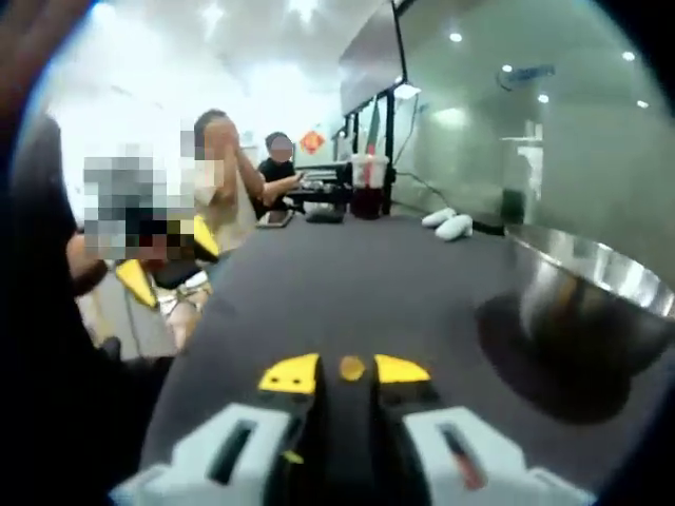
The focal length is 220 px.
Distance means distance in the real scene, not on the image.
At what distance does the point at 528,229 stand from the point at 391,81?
1.994 feet

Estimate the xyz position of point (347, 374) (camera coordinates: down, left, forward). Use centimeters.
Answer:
(7.4, 0.0, 12.5)

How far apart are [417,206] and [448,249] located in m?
0.86

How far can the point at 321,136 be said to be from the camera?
9.864ft

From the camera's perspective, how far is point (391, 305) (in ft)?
0.68

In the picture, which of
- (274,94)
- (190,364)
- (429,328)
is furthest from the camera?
(274,94)

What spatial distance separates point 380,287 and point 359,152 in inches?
49.11

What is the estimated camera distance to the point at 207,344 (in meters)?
0.14

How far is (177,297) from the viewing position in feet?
4.60

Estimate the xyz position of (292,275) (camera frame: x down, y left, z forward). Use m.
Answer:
(0.023, 0.067, 0.263)

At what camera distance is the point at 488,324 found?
0.17 m

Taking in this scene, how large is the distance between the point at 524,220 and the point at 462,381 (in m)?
0.64

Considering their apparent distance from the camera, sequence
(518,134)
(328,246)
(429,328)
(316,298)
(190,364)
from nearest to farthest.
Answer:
(190,364), (429,328), (316,298), (328,246), (518,134)

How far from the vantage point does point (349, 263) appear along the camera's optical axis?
1.016 ft

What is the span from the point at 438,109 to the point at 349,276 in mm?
1019

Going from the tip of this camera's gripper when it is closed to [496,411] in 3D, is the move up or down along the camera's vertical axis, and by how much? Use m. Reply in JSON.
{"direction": "down", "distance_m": 0.039}

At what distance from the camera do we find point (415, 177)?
114.0 cm

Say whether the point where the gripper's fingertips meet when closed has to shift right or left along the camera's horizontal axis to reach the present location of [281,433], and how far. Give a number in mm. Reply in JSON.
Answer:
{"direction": "left", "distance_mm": 29}

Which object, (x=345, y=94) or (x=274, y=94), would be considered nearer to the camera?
(x=345, y=94)

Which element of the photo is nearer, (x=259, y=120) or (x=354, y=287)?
(x=354, y=287)

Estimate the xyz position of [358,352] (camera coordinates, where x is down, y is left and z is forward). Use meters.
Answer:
(0.068, -0.007, 0.147)

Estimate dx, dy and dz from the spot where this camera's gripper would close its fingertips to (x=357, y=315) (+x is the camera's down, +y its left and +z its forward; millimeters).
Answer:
(-3, 4, 63)

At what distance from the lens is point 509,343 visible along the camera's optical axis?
14.3 cm

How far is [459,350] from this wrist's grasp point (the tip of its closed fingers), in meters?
0.08

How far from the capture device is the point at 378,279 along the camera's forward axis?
0.26 m

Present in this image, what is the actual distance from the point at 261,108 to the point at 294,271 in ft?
11.04

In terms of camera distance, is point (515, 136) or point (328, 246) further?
point (515, 136)
